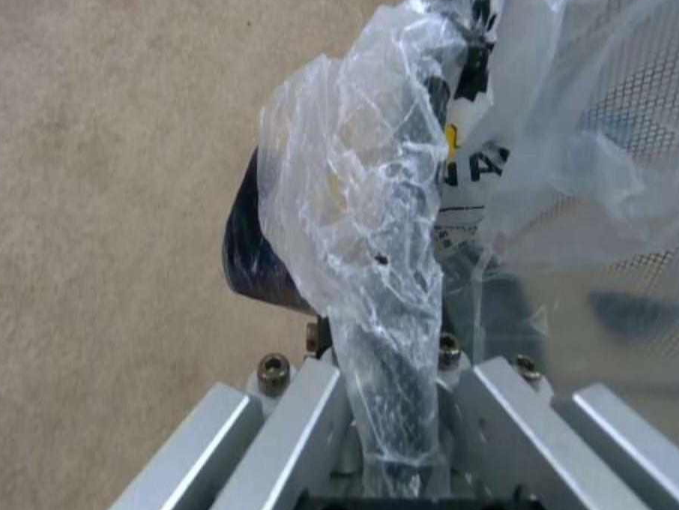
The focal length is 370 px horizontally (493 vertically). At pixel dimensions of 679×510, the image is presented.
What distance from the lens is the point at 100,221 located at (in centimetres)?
43.6

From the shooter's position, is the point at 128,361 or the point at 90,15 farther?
the point at 90,15

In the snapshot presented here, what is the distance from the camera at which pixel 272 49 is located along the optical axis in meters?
0.53

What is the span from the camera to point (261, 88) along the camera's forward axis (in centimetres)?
50.8

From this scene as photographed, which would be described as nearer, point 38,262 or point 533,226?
point 533,226

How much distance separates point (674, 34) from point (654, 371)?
0.15 metres

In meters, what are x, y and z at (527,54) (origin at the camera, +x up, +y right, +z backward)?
(0.063, 0.079, -0.154)

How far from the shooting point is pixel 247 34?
52.3 centimetres

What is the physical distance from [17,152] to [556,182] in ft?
1.88

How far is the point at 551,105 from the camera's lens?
197 millimetres

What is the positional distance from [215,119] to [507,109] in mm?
409

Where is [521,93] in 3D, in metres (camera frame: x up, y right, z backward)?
(0.055, 0.083, -0.167)

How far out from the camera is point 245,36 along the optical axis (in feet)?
1.71

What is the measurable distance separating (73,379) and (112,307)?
68 mm

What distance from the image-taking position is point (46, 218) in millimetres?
426

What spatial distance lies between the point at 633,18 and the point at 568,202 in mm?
83

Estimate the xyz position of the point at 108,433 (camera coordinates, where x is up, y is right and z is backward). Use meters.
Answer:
(-0.144, -0.249, -0.388)

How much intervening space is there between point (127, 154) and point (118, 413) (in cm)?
23.7

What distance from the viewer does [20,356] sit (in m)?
0.39

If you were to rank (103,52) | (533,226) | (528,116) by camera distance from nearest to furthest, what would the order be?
1. (528,116)
2. (533,226)
3. (103,52)

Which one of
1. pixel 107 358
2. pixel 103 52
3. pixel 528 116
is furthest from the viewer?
pixel 103 52

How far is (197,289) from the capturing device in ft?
1.44
